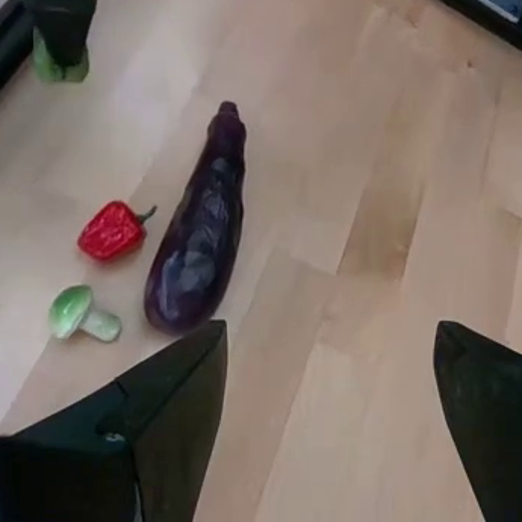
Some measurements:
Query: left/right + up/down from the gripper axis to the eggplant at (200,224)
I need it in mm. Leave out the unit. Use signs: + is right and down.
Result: -62, 22
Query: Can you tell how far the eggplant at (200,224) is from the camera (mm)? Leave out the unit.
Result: 274
